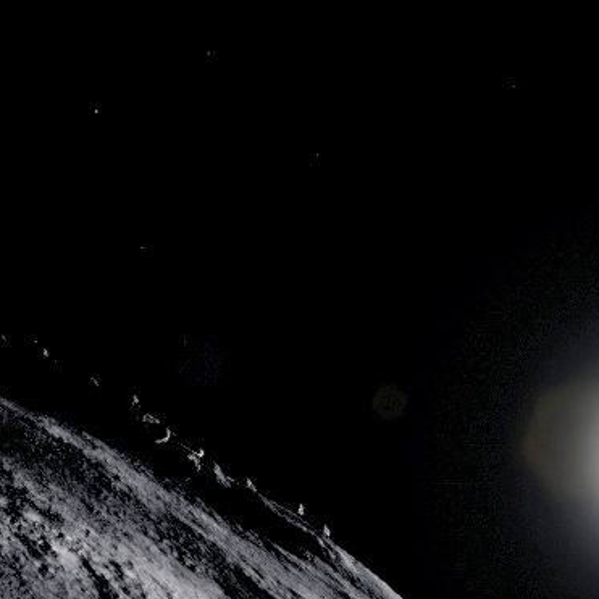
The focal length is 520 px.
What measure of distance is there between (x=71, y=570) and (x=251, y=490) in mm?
59383

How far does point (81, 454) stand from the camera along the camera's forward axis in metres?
39.2

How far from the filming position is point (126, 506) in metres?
31.2

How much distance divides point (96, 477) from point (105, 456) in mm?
11957

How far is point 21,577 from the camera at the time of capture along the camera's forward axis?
39.8ft

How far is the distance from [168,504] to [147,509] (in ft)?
21.9

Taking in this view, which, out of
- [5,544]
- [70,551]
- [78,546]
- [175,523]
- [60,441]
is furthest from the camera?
[60,441]

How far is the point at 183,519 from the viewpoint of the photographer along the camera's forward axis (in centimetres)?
3740

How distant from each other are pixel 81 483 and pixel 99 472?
20.0 feet

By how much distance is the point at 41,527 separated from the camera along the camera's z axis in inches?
720

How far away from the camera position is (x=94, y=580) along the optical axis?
15.2m

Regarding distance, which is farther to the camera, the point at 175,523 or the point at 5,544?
the point at 175,523

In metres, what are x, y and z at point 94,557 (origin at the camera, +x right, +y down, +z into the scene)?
(-7.64, 9.72, 17.91)

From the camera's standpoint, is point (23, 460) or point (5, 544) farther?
point (23, 460)

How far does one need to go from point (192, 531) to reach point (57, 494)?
493 inches

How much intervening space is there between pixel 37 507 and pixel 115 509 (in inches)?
347

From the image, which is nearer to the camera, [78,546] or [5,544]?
[5,544]

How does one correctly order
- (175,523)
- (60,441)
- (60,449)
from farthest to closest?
(60,441) → (60,449) → (175,523)

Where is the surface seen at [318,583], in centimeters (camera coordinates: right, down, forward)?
(183, 2742, 4529)

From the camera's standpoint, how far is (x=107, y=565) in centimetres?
1779

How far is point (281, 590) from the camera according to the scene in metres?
33.4

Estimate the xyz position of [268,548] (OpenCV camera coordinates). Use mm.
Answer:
(-3105, 25253, 48217)

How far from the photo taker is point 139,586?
57.0ft
